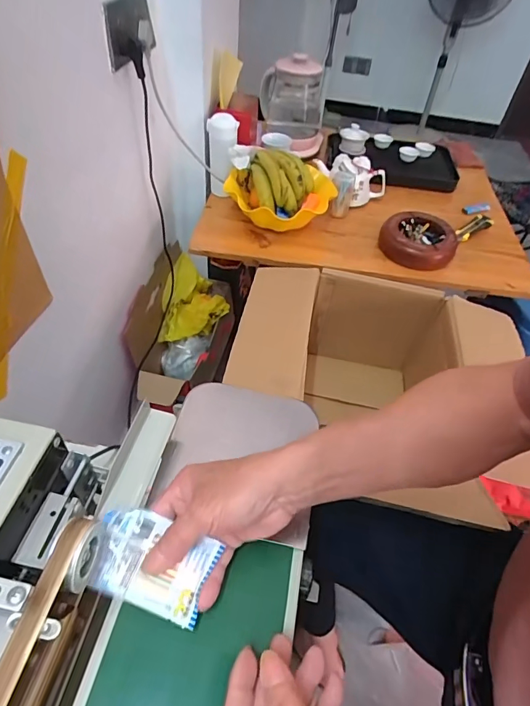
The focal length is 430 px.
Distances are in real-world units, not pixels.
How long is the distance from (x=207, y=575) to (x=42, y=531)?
13.1 cm

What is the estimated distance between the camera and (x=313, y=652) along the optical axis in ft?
1.05

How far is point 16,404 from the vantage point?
1.08 metres

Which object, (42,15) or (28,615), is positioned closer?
(28,615)

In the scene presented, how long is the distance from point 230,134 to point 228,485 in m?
0.89

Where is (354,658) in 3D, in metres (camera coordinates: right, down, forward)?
(0.180, 0.616, 0.862)

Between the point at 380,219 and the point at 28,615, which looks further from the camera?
the point at 380,219

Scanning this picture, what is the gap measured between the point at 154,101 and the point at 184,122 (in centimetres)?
10.3

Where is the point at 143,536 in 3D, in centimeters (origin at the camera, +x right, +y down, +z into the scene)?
(-10.0, 15.0, 35.0)

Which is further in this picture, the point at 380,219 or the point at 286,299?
the point at 380,219

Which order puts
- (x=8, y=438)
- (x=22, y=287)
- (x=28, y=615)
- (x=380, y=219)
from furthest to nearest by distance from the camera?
1. (x=380, y=219)
2. (x=22, y=287)
3. (x=8, y=438)
4. (x=28, y=615)

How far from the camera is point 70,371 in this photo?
1.16 m

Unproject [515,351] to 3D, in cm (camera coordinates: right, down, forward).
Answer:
(57.5, -0.4, 98.2)

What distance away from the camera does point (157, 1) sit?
0.87 metres

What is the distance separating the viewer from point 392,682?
854 millimetres

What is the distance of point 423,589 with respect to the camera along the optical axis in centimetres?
51.3

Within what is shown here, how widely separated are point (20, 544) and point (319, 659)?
235 millimetres

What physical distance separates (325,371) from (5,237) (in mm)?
714

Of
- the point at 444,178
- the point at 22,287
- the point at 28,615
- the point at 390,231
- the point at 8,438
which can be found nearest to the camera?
the point at 28,615

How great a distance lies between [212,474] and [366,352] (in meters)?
0.74

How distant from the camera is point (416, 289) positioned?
34.29 inches

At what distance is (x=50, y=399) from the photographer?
1.14m

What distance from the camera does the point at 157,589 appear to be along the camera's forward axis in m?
0.34
